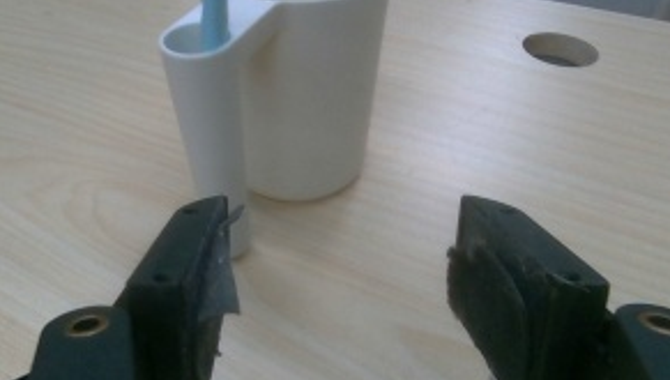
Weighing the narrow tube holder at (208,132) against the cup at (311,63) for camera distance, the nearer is the narrow tube holder.
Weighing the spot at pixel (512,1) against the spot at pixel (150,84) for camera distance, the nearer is the spot at pixel (150,84).
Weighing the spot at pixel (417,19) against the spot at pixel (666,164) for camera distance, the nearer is the spot at pixel (666,164).
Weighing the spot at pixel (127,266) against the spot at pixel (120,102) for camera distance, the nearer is the spot at pixel (127,266).
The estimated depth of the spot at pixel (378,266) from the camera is 21.2 cm.
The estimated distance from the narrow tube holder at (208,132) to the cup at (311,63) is 4.9 cm.
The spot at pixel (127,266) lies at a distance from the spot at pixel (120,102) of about 12.6 cm.
